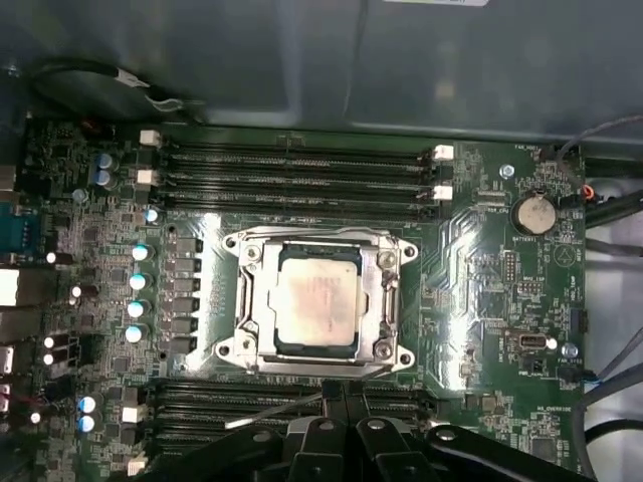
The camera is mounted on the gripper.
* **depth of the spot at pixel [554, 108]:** 17.8 cm
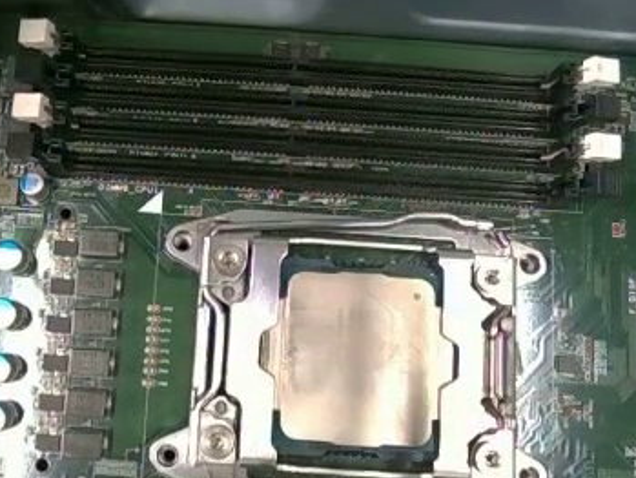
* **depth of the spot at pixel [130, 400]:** 18.2 cm
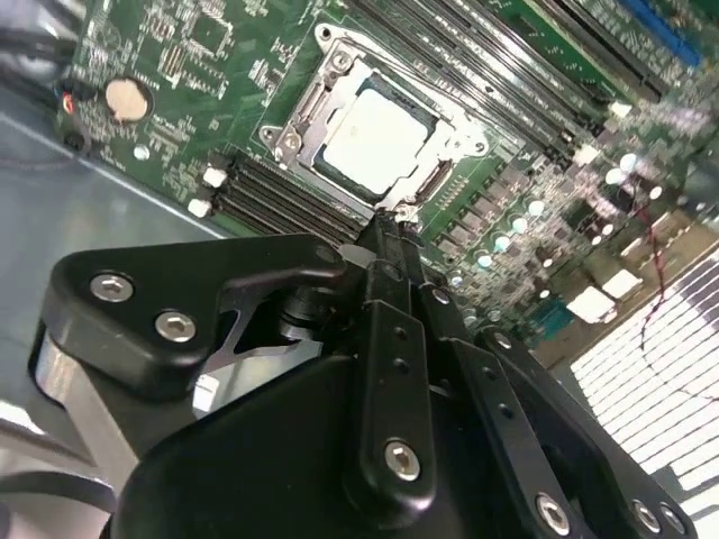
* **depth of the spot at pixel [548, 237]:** 25.7 cm
